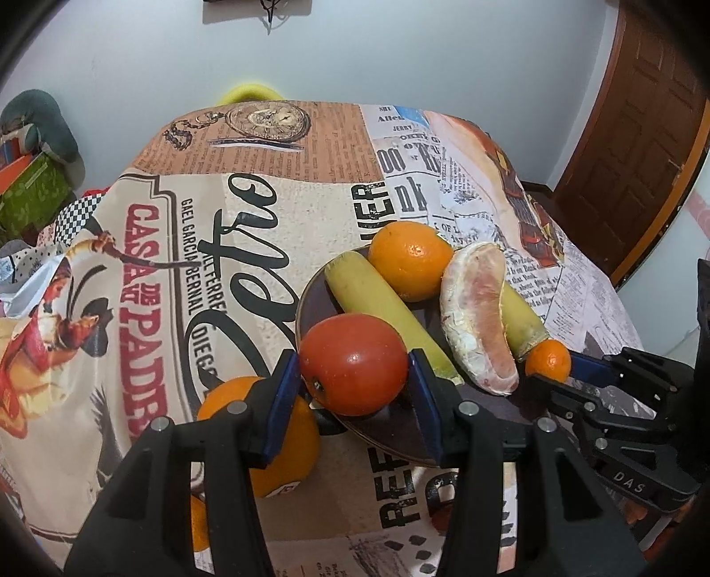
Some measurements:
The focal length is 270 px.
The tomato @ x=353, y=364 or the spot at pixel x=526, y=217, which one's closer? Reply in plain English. Of the spot at pixel x=526, y=217 and the tomato @ x=353, y=364, the one in front from the camera's view is the tomato @ x=353, y=364.
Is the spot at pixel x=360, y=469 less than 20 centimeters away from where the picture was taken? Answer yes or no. yes
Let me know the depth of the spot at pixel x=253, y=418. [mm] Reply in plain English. The spot at pixel x=253, y=418 has a depth from the camera of 74 millimeters.
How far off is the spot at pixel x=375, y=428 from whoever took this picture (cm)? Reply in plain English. From the lens, the spot at pixel x=375, y=428 is about 13 centimeters away.
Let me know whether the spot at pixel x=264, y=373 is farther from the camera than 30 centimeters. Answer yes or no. no
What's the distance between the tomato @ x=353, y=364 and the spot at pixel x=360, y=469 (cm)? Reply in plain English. The spot at pixel x=360, y=469 lies at a distance from the tomato @ x=353, y=364 of about 8 centimeters.
